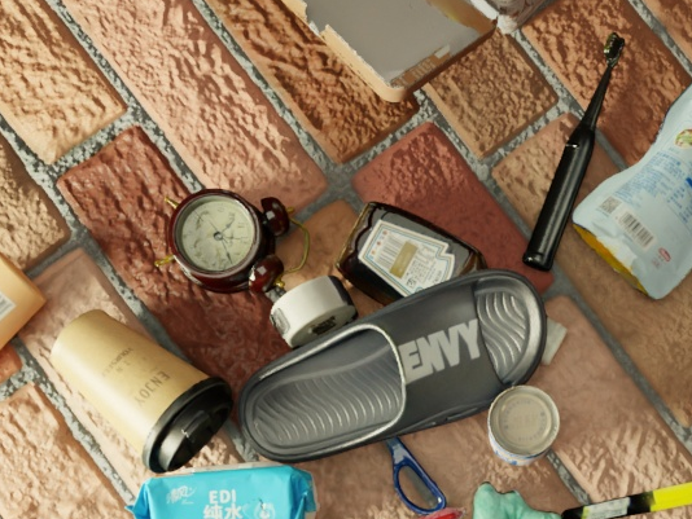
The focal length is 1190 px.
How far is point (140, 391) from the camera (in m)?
0.911
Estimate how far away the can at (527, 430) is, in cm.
93.2
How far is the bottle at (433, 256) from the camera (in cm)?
98.6
